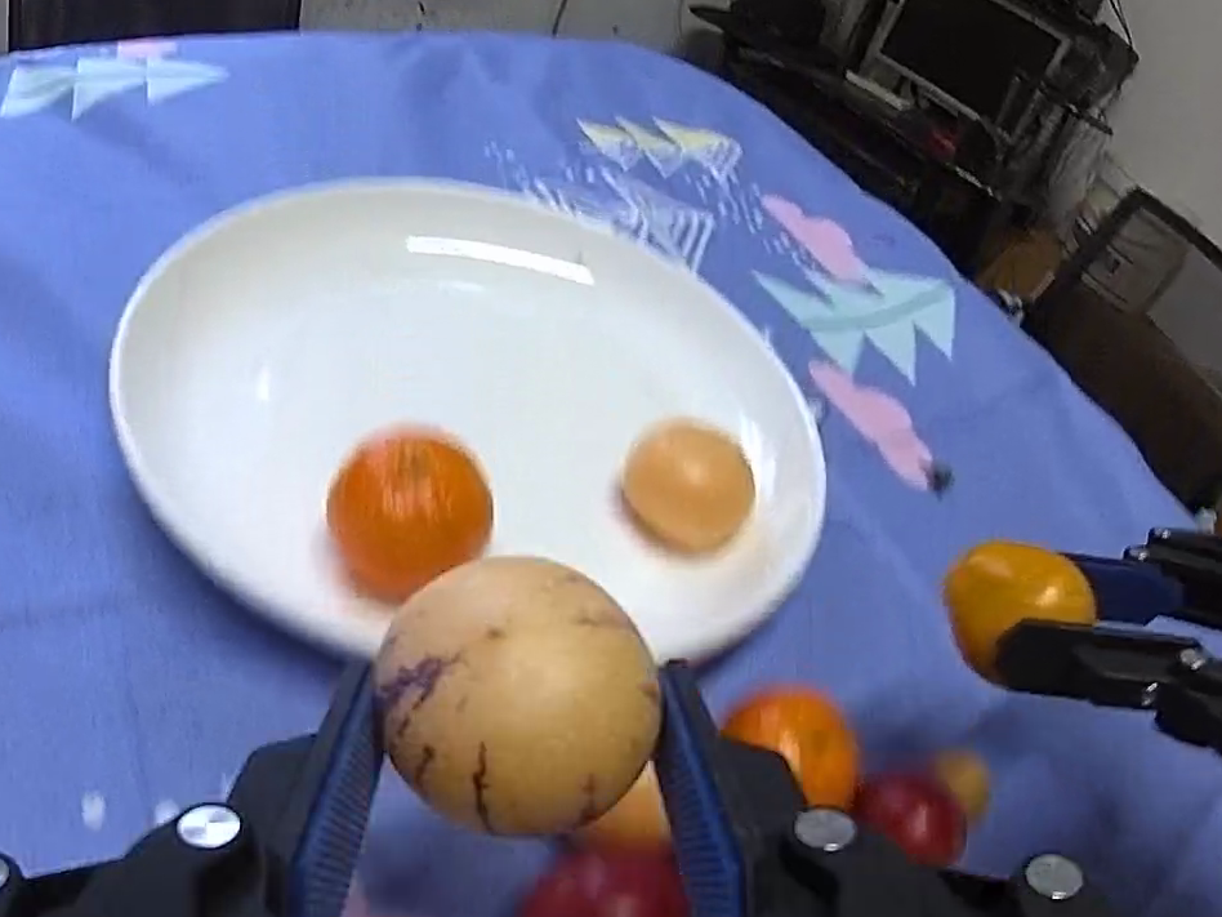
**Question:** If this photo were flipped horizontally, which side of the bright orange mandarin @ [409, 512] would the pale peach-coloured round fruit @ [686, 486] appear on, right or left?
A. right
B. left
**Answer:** B. left

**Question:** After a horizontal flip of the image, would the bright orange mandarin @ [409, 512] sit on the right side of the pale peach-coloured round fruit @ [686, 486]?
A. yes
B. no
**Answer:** A. yes

